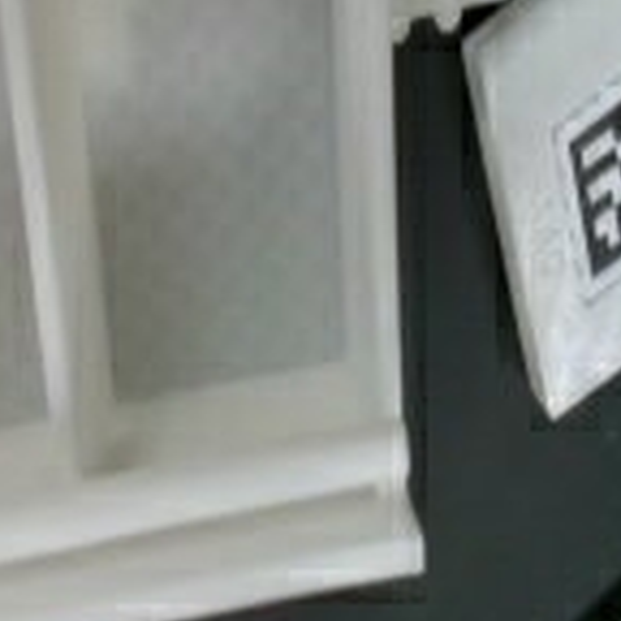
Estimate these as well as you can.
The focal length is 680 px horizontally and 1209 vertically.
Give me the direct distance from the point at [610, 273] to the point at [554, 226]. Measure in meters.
0.016 meters.

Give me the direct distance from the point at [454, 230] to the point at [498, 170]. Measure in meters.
0.016 meters.

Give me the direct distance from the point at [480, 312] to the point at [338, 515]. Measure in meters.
0.071 meters.

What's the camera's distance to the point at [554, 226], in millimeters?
161 millimeters.

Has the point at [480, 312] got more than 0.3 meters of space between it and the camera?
No.

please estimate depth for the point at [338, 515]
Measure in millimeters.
120 millimeters.

